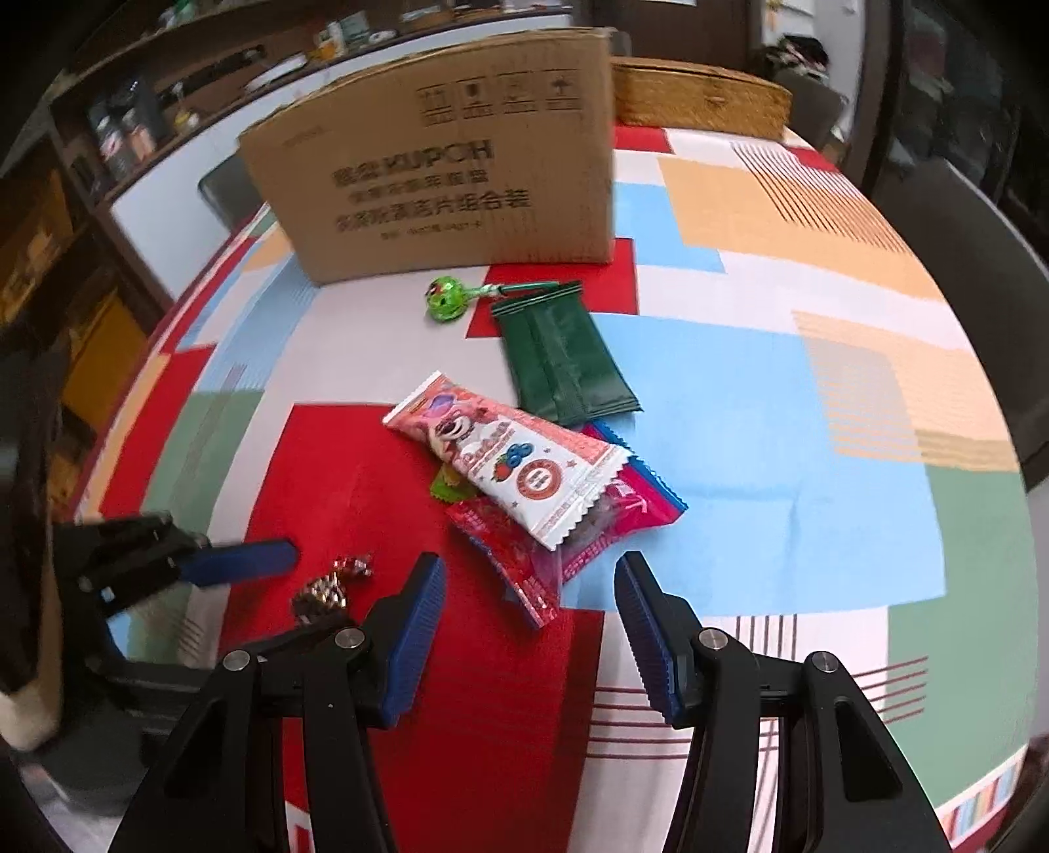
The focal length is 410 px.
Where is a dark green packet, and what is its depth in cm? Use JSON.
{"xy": [566, 374], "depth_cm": 18.6}
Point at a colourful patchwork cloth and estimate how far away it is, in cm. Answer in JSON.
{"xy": [821, 416], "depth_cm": 16.8}
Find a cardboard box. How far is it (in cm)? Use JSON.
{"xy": [467, 155], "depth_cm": 17.3}
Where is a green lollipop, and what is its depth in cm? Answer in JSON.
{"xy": [450, 297], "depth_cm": 21.3}
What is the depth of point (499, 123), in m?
0.154
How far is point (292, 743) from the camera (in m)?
0.123
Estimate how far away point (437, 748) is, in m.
0.122
